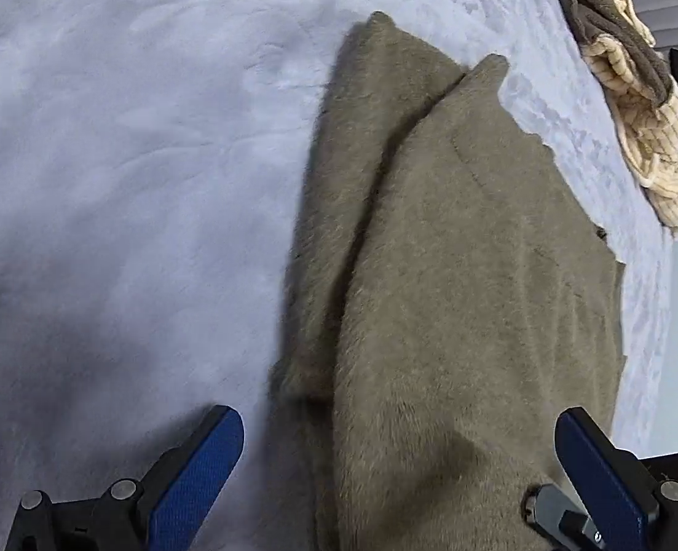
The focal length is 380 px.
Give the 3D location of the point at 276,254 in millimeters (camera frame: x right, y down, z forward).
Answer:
(-23, -8, 139)

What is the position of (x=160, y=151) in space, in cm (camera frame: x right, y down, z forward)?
(-6.0, -4.1, 11.1)

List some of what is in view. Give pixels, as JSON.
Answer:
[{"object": "bed", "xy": [88, 126]}]

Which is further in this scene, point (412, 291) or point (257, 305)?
point (412, 291)

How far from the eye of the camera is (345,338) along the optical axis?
5.49 inches

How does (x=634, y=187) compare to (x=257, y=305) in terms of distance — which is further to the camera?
(x=634, y=187)

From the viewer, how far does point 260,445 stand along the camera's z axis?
130 millimetres

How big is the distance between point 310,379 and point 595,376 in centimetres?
33.1

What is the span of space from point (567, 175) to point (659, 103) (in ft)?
0.90

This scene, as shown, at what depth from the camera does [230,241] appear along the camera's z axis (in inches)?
5.03

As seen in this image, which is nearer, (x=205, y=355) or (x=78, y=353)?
(x=78, y=353)

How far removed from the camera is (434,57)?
18.5cm

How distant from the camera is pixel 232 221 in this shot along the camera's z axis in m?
0.13

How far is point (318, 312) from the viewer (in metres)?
0.14

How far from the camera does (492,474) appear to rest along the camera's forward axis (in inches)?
5.30

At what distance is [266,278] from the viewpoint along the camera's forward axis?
0.447 feet

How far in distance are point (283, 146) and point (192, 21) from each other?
64 mm

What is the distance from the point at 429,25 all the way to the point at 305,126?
0.12m
